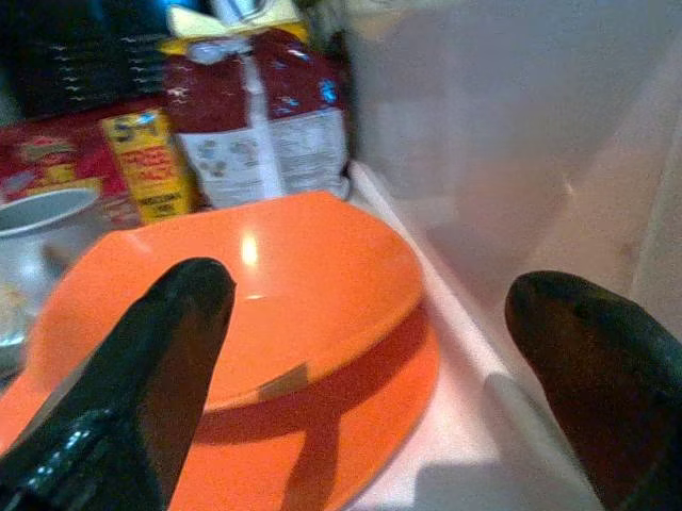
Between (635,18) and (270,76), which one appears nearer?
(635,18)

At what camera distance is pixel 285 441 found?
0.187 meters

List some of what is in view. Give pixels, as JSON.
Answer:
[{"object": "white wall", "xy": [501, 139]}]

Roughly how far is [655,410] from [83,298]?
243 millimetres

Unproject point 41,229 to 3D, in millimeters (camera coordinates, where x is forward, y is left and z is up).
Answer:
(267, 186, 13)

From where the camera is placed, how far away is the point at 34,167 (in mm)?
387

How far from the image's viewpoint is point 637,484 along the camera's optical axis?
65 millimetres

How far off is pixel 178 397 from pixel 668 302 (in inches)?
3.76

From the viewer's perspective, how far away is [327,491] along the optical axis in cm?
16.2

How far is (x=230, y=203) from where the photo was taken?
0.402 meters

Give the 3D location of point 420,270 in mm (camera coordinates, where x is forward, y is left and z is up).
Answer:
(193, -36, -9)

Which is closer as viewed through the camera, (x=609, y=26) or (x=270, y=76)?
(x=609, y=26)

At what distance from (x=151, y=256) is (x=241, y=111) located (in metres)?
0.165

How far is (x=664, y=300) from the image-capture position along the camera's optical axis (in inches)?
3.48

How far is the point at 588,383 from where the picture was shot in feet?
0.245

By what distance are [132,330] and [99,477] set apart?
0.071 ft

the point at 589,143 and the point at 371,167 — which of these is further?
the point at 371,167

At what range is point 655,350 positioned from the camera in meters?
0.064
